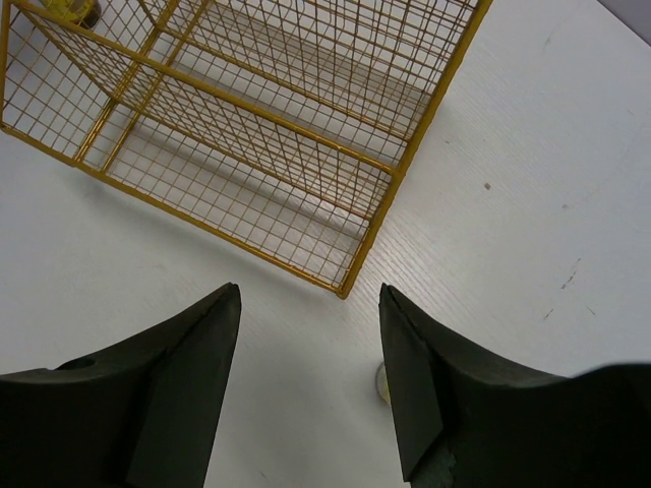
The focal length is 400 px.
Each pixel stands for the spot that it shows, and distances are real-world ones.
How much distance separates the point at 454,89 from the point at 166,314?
34.4cm

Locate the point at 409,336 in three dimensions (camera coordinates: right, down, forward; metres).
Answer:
(0.021, 0.022, 0.101)

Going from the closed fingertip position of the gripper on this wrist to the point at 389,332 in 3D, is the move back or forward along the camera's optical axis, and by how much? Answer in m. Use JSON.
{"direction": "back", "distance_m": 0.018}

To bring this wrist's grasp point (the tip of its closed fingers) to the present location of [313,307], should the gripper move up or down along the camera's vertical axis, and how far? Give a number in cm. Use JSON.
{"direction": "down", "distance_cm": 3.5}

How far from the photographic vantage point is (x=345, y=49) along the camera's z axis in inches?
15.27

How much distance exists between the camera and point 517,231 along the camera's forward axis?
0.364m

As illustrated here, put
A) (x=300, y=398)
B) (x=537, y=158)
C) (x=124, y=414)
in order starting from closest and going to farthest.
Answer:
(x=124, y=414), (x=300, y=398), (x=537, y=158)

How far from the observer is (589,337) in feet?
1.153

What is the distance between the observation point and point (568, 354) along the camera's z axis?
350 mm

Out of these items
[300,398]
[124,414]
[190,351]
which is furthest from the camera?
[300,398]

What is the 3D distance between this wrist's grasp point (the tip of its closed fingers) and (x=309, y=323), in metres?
0.213

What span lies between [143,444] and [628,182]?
1.458ft

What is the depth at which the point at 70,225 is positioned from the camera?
1.220ft

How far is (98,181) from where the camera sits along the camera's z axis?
1.237 ft

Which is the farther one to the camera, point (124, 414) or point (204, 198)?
point (204, 198)

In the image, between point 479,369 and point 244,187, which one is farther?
point 244,187

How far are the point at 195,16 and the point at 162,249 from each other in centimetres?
23.5

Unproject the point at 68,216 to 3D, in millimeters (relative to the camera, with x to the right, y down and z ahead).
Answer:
(-243, -32, 373)

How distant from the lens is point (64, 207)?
1.227 feet

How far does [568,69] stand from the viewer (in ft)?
1.259

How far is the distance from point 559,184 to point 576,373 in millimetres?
175

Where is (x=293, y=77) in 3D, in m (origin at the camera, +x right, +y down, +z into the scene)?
(-0.032, -0.167, 0.386)

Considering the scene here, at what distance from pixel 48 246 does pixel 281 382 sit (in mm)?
252

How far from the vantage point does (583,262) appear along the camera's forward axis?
36.0 centimetres

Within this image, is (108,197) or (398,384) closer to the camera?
(398,384)

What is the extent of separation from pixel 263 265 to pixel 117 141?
187mm

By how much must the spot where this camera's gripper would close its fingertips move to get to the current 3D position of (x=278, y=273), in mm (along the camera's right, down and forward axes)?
(-37, 5, 214)
